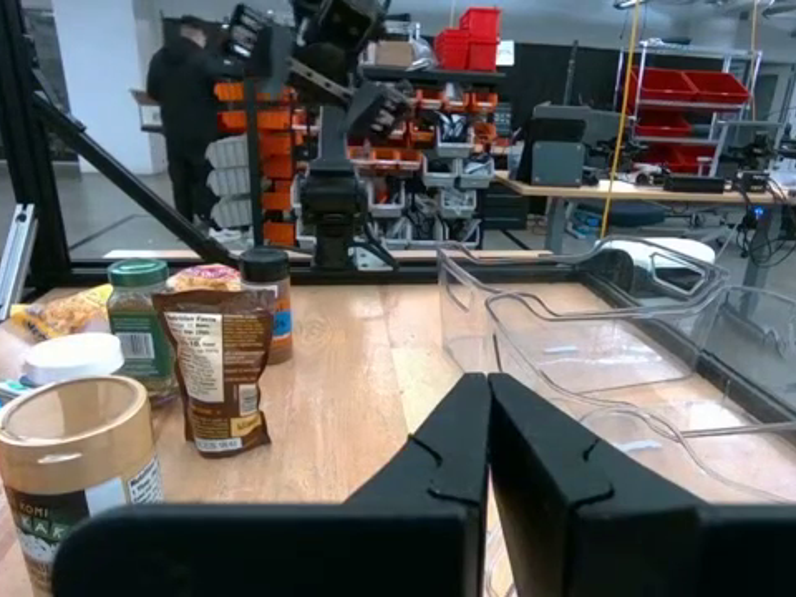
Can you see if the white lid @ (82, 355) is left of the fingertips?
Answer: yes
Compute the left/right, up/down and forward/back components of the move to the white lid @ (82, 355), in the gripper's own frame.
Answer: left: 7.9 inches, down: 2.9 inches, forward: 6.5 inches
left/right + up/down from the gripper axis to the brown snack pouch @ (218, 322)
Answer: left: 5.9 inches, down: 3.1 inches
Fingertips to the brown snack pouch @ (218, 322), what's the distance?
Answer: 11.0 inches
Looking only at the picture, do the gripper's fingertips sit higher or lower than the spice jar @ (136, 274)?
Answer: lower
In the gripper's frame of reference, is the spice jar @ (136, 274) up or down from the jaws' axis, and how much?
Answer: down: 2.7 inches
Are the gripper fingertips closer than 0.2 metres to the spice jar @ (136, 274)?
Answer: no
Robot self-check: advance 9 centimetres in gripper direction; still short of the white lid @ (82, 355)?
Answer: yes
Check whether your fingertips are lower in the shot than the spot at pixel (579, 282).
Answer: yes
